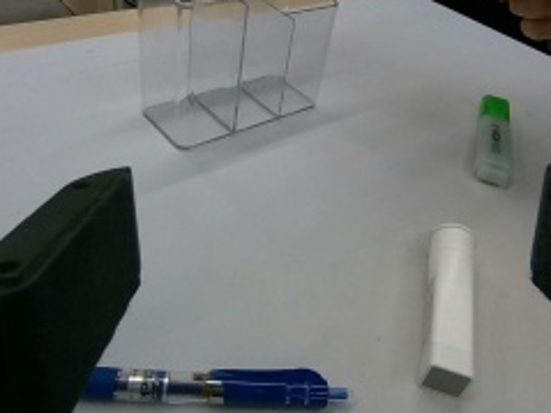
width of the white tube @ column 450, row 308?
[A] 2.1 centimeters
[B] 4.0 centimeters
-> A
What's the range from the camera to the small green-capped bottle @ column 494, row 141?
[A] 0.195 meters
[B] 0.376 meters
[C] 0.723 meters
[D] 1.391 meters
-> B
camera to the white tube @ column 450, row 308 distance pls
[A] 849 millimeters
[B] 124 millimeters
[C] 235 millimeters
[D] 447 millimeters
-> C
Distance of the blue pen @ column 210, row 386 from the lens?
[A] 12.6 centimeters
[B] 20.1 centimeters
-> B
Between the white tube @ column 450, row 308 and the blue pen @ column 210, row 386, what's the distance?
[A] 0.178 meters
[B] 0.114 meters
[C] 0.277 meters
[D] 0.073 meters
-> B
